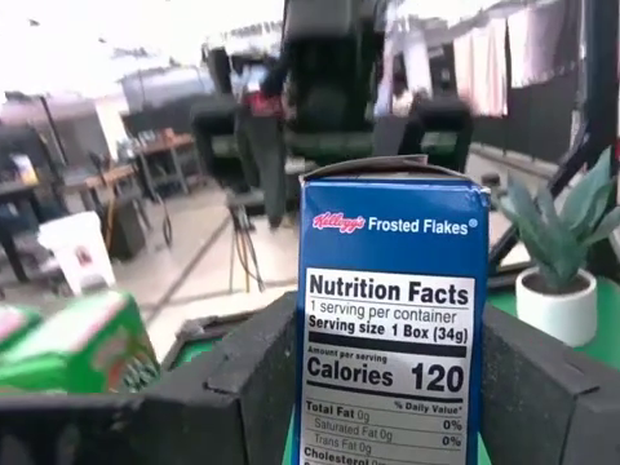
Is the spot at pixel (116, 150) nearer the camera than the spot at pixel (225, 177) is? Write 1 for yes and 0 for no. Answer: 0
Quick one: depth of the spot at pixel (98, 129)? [feet] Answer: 16.4
How far off is the spot at pixel (136, 96) from whoever took this picture? [feet] Answer: 16.7
Say the depth of the spot at pixel (70, 211). [feet] Answer: 14.3
Quick sanity check: the spot at pixel (602, 162) more than 1 ft out from the camera? Write 1 for yes and 0 for no. Answer: 1
